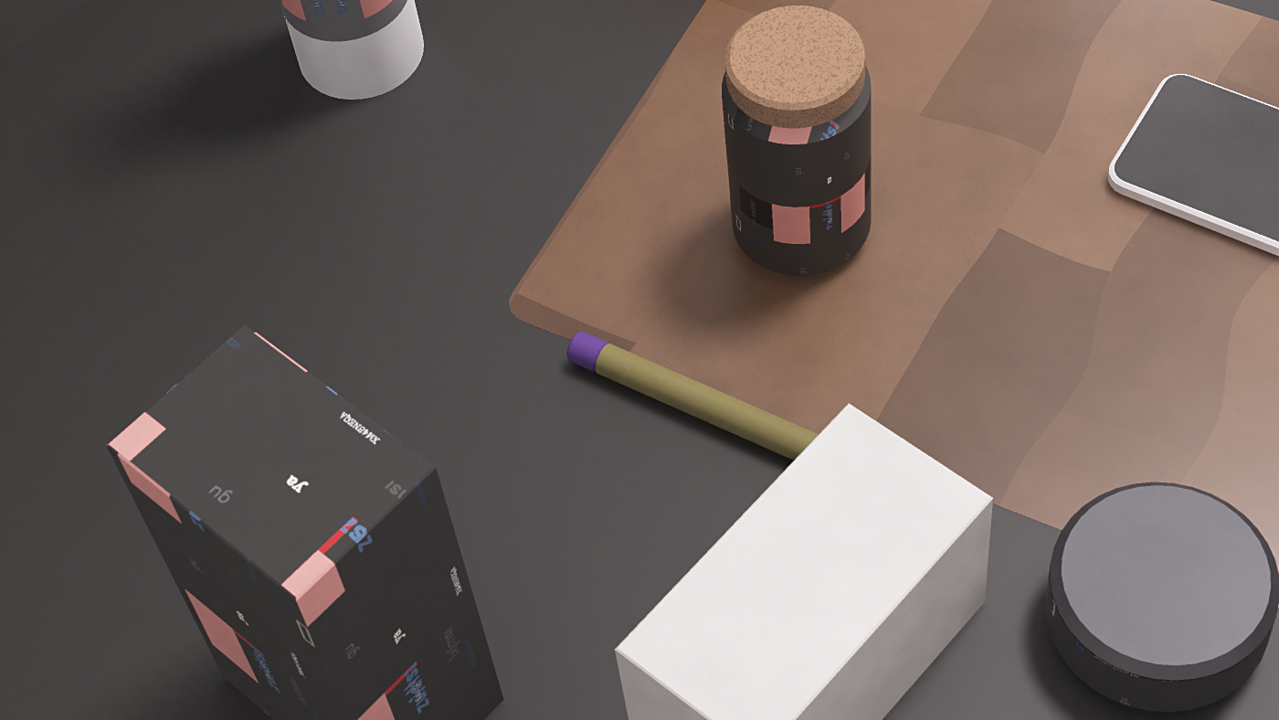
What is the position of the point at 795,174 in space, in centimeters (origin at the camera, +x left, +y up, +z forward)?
(-6.3, 7.5, 94.0)

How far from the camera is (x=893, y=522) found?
839 mm

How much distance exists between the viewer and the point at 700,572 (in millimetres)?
833

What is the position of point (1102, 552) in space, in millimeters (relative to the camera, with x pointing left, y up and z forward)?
(-175, -73, 875)

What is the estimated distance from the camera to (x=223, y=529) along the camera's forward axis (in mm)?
752

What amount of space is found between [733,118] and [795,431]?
0.129 meters

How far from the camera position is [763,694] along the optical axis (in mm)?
804

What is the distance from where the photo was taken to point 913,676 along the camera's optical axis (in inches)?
34.78

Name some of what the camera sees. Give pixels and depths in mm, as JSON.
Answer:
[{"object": "box", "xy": [307, 545], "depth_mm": 746}, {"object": "jar", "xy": [798, 139], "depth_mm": 924}]

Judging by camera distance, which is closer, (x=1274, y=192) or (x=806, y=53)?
(x=806, y=53)

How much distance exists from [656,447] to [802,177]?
0.127 meters

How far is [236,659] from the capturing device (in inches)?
34.32

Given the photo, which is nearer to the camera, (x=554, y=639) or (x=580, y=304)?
(x=554, y=639)

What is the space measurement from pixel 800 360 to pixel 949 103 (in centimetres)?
15.6

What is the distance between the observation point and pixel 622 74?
107.9cm

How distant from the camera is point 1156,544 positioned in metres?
0.876

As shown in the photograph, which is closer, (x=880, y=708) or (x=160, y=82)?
(x=880, y=708)

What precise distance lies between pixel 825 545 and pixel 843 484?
2.6 cm
